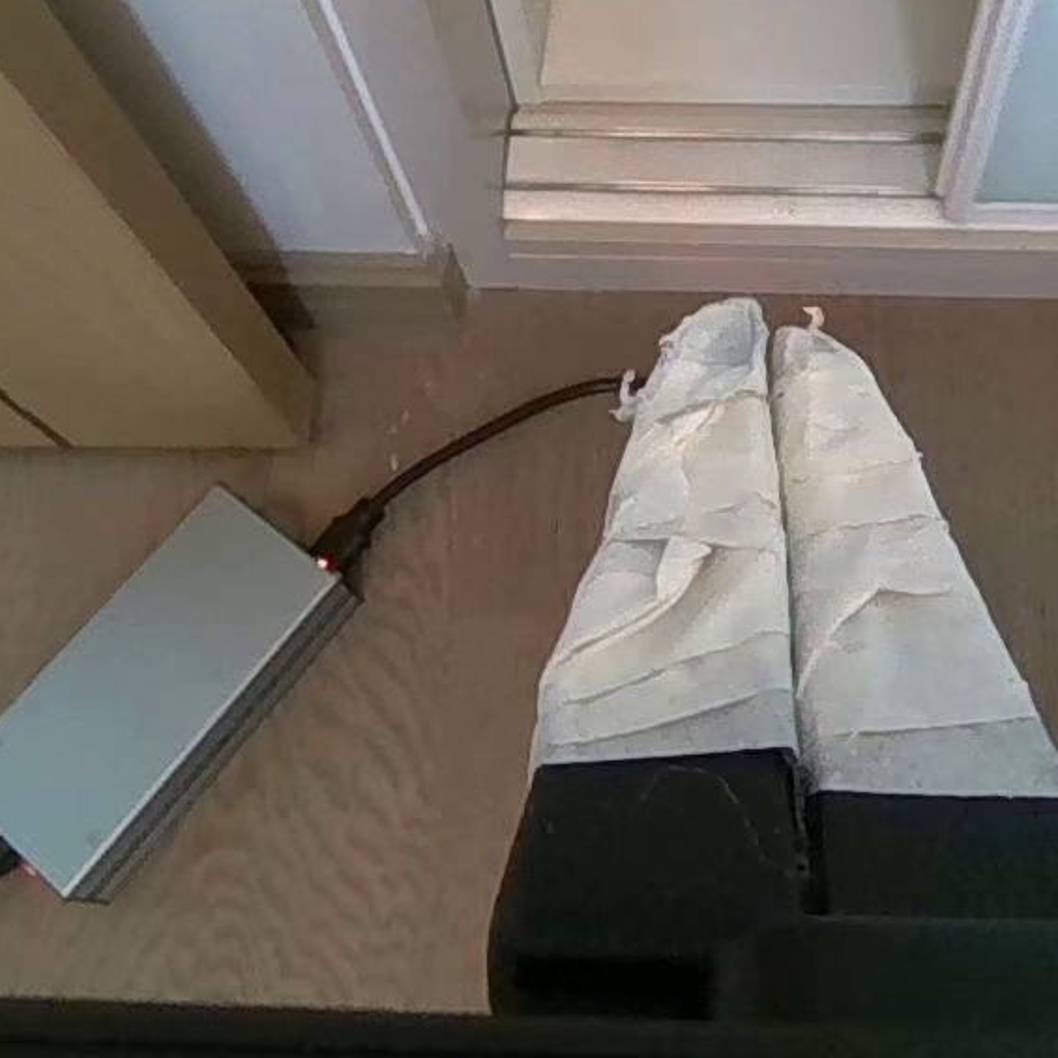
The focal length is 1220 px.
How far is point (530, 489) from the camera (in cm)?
76.3
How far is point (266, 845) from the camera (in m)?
0.678
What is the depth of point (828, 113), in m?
0.792
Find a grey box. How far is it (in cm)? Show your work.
Position in the image: (163, 682)
Endpoints: (13, 853), (290, 540)
Size in pixels = √((290 - 13)² + (853 - 540)²) = 418 px
True size ≈ 21.4 cm
Depth = focal length · true size / size in pixels = 1220 · 21.4 / 418 = 62.5 cm
